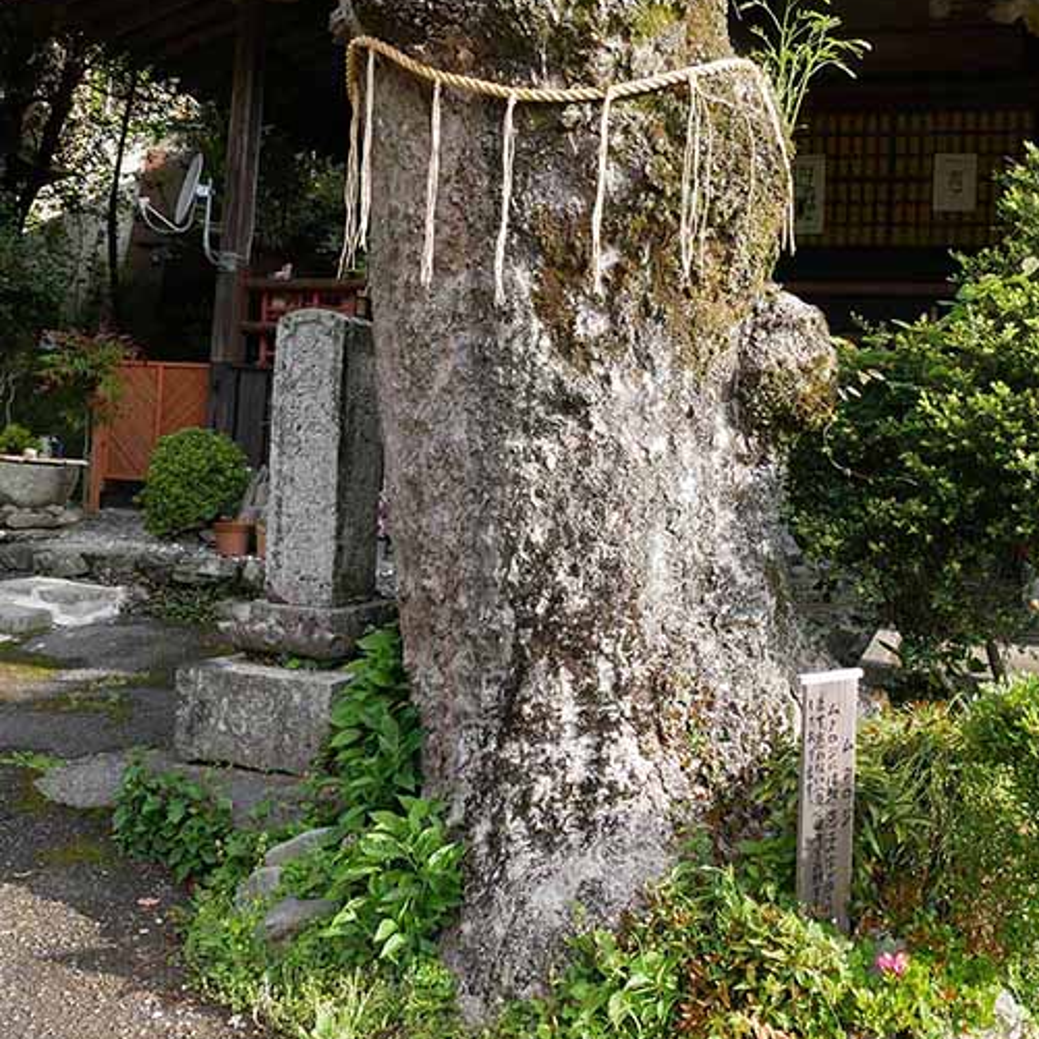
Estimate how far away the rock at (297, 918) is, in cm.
310.7
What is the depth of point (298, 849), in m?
3.44
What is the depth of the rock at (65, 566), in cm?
781.6
